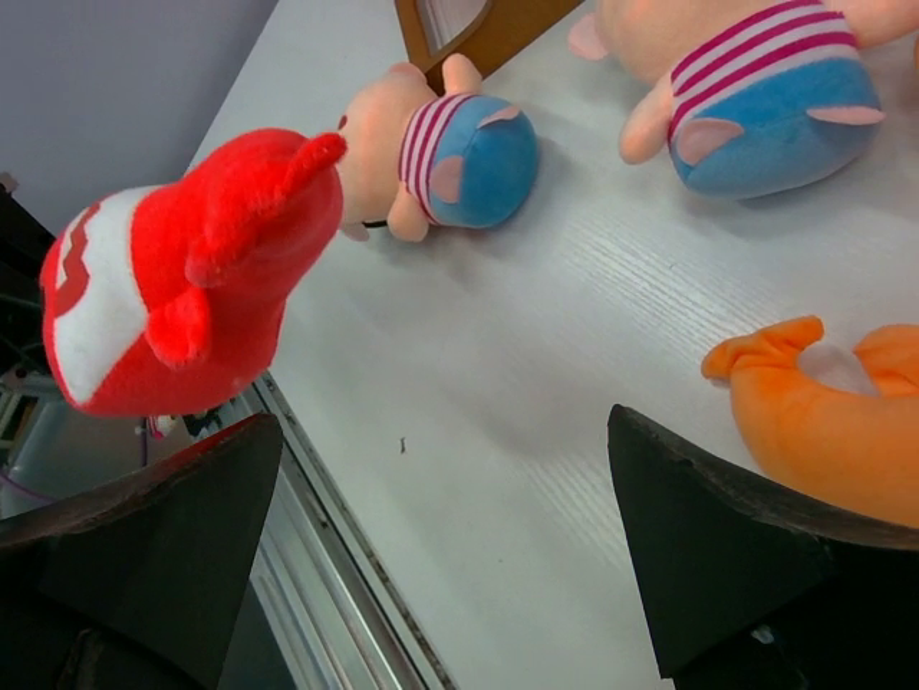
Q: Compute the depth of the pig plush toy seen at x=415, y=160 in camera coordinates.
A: That's 15 inches.
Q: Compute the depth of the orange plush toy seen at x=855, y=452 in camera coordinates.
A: It's 8 inches away.
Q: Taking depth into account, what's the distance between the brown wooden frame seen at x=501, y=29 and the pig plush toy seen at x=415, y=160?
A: 5 inches or so.
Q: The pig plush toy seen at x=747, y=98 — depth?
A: The camera is 10 inches from the pig plush toy seen at x=747, y=98.
